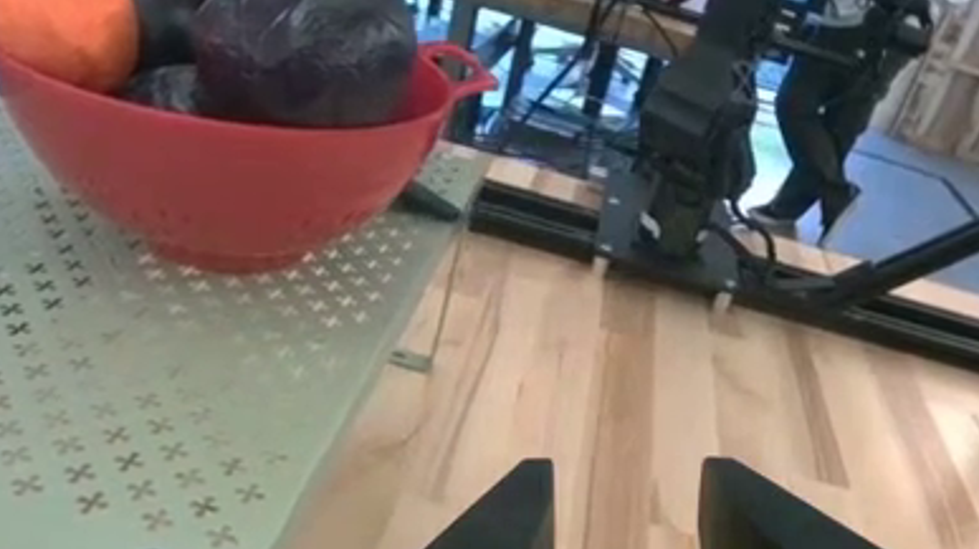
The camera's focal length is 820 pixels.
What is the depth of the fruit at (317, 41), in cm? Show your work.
Actual size ≈ 6.3 cm
Opposite edges: (193, 41), (416, 41)
Size in pixels = 416 - 193 = 223 px
Depth = focal length * actual size / size in pixels = 820 * 6.3 / 223 = 23.2 cm
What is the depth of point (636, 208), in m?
0.751
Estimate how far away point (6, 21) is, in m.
0.229
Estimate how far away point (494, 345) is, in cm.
55.3
